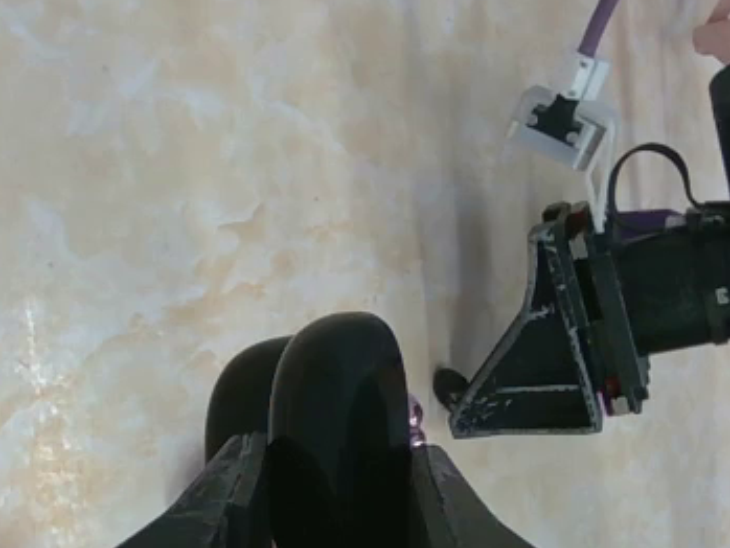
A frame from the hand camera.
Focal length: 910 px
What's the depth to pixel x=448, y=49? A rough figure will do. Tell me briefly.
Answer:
The z-distance from the camera to pixel x=448, y=49 is 50cm.
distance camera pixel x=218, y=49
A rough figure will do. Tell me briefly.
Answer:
Pixel x=218, y=49 appears at a camera distance of 40cm.
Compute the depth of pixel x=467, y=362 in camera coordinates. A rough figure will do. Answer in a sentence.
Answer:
From where the picture was taken, pixel x=467, y=362 is about 51cm away.
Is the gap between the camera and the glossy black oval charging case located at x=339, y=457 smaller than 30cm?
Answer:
yes
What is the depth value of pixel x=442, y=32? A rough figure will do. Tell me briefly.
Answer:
The depth of pixel x=442, y=32 is 50cm.
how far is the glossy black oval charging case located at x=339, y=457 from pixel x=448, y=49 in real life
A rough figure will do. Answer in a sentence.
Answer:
The glossy black oval charging case located at x=339, y=457 lies at a distance from pixel x=448, y=49 of about 40cm.
